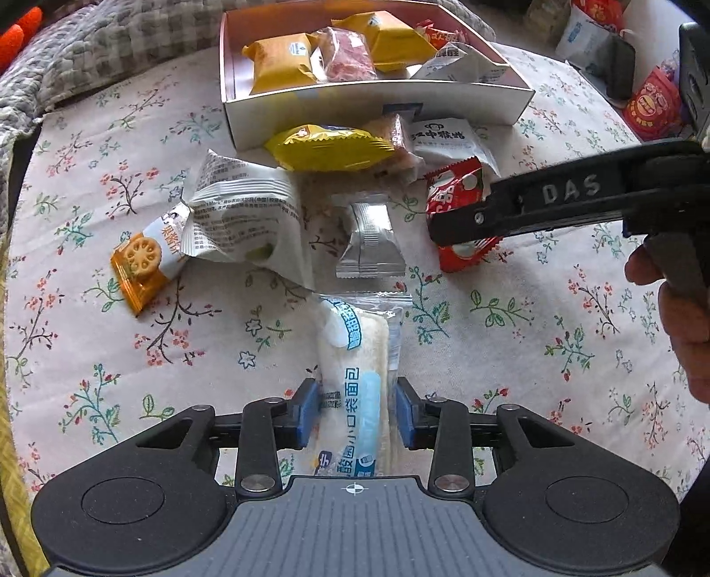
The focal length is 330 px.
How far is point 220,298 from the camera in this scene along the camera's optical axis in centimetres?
17.5

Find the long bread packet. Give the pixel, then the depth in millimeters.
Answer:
(359, 355), 140 millimeters

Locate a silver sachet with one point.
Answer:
[371,239]

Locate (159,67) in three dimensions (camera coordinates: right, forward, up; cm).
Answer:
(-21.0, 23.6, 25.5)

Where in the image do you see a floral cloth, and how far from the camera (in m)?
[510,337], 0.188 m

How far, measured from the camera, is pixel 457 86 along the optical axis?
19.8 centimetres

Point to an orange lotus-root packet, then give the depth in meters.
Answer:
(143,266), 0.161 meters

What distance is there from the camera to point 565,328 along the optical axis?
19.0 cm

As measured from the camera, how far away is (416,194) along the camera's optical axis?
0.215 metres

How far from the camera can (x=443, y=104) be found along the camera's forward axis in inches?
8.38

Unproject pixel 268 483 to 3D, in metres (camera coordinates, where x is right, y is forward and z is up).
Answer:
(-0.018, 0.060, -0.037)

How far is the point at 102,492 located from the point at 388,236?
17.0cm

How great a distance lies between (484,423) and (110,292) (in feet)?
0.690

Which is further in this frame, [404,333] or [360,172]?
[360,172]

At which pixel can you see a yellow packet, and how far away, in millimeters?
(329, 148), 158 millimeters

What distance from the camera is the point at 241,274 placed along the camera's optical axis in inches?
7.11

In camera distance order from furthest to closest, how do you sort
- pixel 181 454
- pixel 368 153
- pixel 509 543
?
pixel 368 153, pixel 181 454, pixel 509 543

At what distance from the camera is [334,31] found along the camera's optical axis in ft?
0.681

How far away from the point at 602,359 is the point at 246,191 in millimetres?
249

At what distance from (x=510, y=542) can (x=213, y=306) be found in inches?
6.83

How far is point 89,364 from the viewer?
0.149 meters

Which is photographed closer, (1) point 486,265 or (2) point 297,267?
(2) point 297,267
